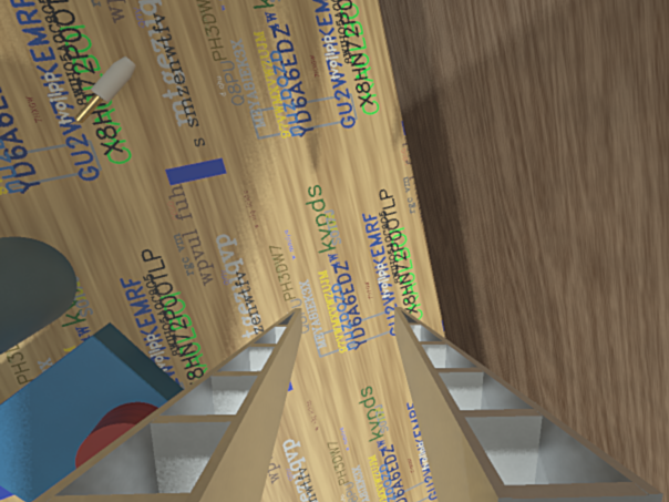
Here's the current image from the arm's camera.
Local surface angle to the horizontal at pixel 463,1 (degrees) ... 90
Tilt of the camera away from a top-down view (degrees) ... 14
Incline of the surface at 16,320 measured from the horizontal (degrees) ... 88
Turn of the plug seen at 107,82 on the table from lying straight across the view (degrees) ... 51
